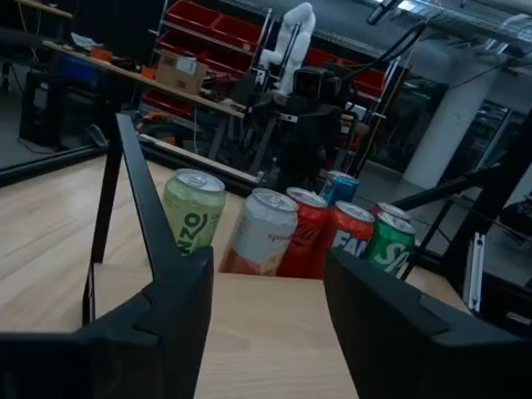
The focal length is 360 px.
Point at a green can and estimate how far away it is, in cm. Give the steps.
Position in the image: (389, 247)
Endpoints: (372, 236), (409, 252)
Span in the image = sqrt((409 - 372)**2 + (252 - 236)**2) = 40 px
True span ~ 5.0 cm
Distance from the camera = focal length * true span / span in the image = 360 * 5.0 / 40 = 45.0 cm
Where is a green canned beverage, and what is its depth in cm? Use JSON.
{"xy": [193, 194], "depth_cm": 35.9}
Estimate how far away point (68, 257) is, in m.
0.384
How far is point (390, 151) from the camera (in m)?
4.535
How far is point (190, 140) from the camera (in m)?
3.542
